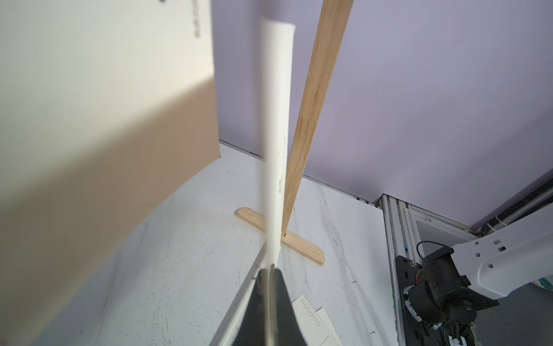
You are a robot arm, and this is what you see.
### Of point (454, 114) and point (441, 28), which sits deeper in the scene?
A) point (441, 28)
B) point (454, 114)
B

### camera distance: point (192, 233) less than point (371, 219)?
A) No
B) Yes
B

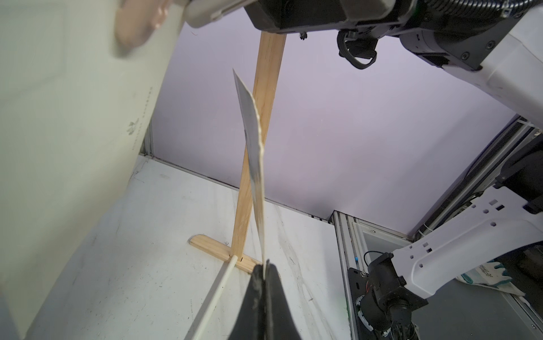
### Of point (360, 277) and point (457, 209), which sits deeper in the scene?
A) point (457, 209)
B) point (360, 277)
A

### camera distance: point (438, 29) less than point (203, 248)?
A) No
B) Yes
B

